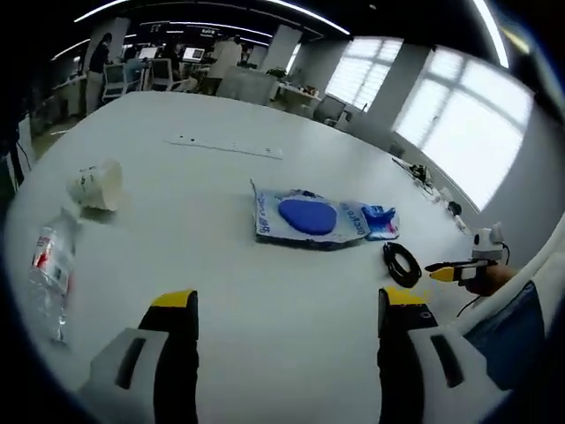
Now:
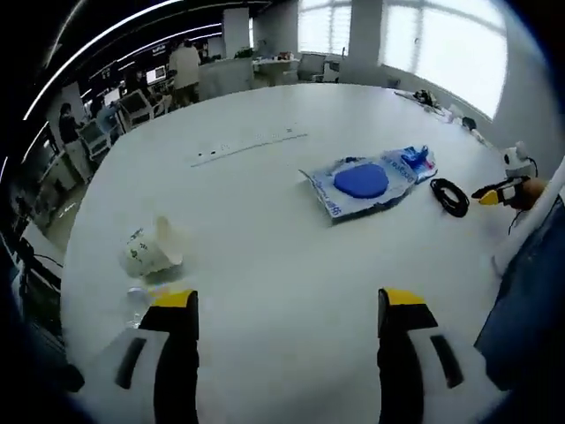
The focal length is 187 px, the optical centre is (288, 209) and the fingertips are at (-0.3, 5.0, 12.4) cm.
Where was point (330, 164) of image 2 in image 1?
[284, 190]
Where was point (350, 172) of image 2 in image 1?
[298, 202]
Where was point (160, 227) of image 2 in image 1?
[111, 173]
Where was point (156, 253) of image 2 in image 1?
[97, 190]
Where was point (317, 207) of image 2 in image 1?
[250, 220]
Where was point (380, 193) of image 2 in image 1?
[322, 233]
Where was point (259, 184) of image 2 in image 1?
[212, 180]
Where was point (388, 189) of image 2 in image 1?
[332, 233]
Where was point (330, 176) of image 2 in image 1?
[279, 199]
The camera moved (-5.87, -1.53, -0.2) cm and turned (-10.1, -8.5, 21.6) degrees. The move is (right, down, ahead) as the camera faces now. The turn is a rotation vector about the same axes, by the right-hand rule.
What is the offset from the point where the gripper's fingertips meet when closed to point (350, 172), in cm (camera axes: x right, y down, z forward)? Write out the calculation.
Match in image 1: (298, 202)
Lens distortion: too large to triangulate
Estimated depth: about 31.5 cm
Right of the camera: about 10.9 cm
Down from the camera: about -6.6 cm
Offset = (right, down, depth) - fingertips = (10.9, -6.6, 31.5) - (-0.3, 5.0, 12.4) = (11.2, -11.6, 19.1) cm
Would closing now pinch that exact spot? no
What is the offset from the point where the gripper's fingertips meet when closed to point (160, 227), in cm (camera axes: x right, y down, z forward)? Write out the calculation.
Match in image 1: (111, 173)
Lens distortion: too large to triangulate
Estimated depth: about 19.2 cm
Right of the camera: about -16.0 cm
Down from the camera: about 2.2 cm
Offset = (right, down, depth) - fingertips = (-16.0, 2.2, 19.2) - (-0.3, 5.0, 12.4) = (-15.7, -2.8, 6.8) cm
Would closing now pinch that exact spot? no
